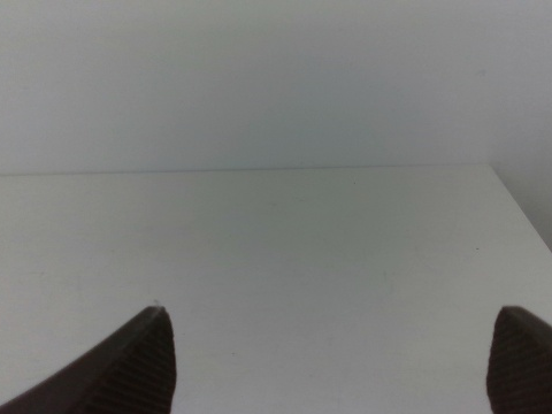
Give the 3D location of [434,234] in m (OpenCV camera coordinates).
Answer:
(0.155, 0.027, 0.504)

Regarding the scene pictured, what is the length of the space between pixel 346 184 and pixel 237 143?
0.15 meters

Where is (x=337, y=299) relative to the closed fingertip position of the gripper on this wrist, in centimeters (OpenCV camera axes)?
(3.8, 4.5, 30.9)

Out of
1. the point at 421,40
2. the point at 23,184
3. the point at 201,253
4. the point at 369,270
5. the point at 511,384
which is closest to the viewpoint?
the point at 511,384

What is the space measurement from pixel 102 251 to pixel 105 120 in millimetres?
200

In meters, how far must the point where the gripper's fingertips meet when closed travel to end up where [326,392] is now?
0.25

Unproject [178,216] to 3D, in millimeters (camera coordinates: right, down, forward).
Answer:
(-102, 10, 555)

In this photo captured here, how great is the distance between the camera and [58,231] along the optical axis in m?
0.54

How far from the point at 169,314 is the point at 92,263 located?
0.11 metres

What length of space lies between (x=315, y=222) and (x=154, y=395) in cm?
43.1

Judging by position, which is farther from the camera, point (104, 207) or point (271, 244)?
point (104, 207)

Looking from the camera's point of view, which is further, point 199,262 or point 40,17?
point 40,17

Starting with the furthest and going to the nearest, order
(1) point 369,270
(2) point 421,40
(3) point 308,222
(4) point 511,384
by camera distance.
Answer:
(2) point 421,40
(3) point 308,222
(1) point 369,270
(4) point 511,384

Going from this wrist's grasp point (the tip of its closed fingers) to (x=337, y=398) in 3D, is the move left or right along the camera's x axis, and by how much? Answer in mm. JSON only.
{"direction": "right", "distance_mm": 27}

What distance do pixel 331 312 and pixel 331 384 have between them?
0.236 ft

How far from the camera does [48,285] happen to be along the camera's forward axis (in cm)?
46.2

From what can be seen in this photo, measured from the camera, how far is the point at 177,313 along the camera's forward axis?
0.42m

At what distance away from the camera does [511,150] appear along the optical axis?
63.0 centimetres

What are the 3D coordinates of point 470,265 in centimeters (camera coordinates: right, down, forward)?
(17.4, 5.2, 45.7)

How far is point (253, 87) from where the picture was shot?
0.60m

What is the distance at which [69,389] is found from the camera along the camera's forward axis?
0.272 ft

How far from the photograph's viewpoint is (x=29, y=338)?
406 millimetres

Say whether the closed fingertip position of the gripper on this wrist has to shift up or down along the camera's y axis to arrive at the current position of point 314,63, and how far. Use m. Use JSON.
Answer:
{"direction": "up", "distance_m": 0.193}

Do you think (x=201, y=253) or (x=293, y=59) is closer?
(x=201, y=253)

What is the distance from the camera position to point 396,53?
577 mm

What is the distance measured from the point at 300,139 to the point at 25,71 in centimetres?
32.2

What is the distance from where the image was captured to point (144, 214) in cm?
56.2
